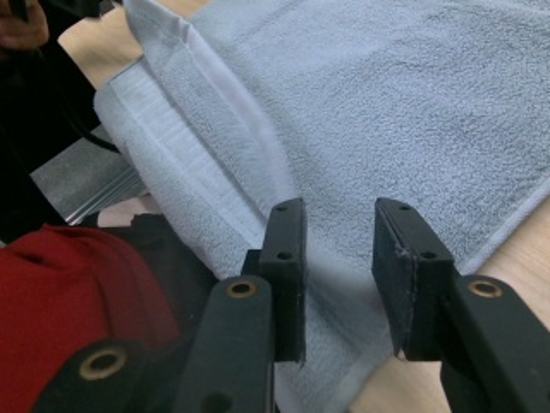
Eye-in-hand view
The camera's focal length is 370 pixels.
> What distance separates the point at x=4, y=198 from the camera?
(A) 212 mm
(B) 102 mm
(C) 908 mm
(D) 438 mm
(D) 438 mm
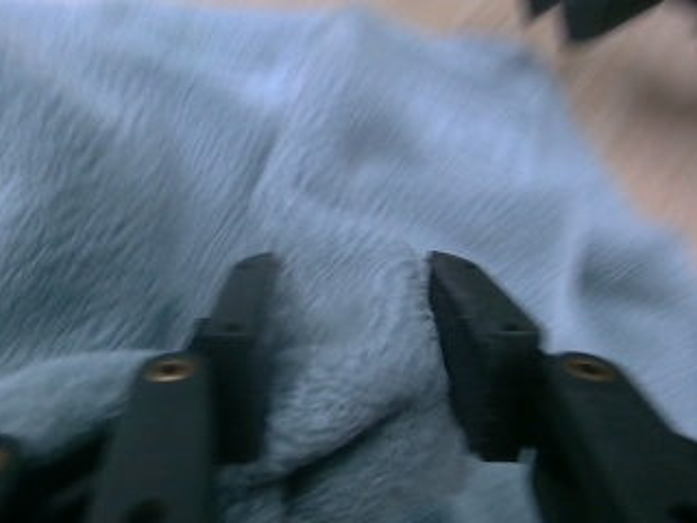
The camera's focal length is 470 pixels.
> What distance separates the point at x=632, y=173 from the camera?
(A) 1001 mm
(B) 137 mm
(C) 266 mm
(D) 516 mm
(C) 266 mm
